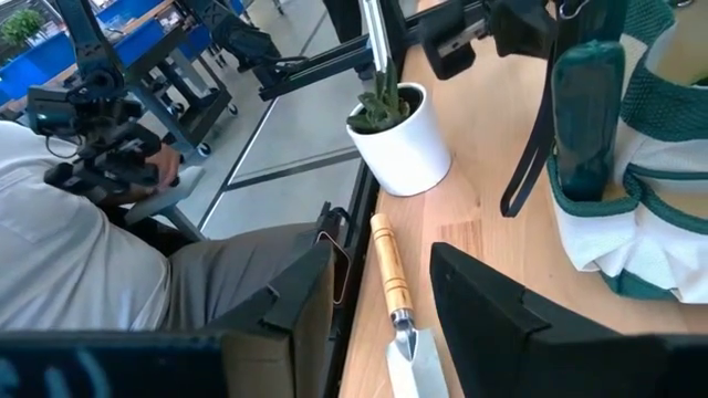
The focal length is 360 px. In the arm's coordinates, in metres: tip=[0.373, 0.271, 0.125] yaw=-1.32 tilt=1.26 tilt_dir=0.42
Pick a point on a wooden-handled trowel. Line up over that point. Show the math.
Wooden-handled trowel: at (389, 278)
Spot straight below the gripper: below the image
Gap right in the image ≈ -0.044 m
Gap up in the image ≈ 0.086 m
Image right, in the arm's axes = (cos(yaw), sin(yaw)) = (cos(-1.32), sin(-1.32)) = (0.248, -0.969)
Image up, in the arm's axes = (-sin(yaw), cos(yaw)) = (0.969, 0.248)
Move = gap right * image right + gap up * image up = -0.044 * (0.248, -0.969) + 0.086 * (0.969, 0.248) = (0.072, 0.064) m
Goal = tip + move = (0.373, 0.271) + (0.072, 0.064) = (0.445, 0.335) m
Length of the move = sqrt(0.072^2 + 0.064^2) = 0.096 m
Lined up to begin with (within 0.02 m)? 0.096 >= 0.02, so no
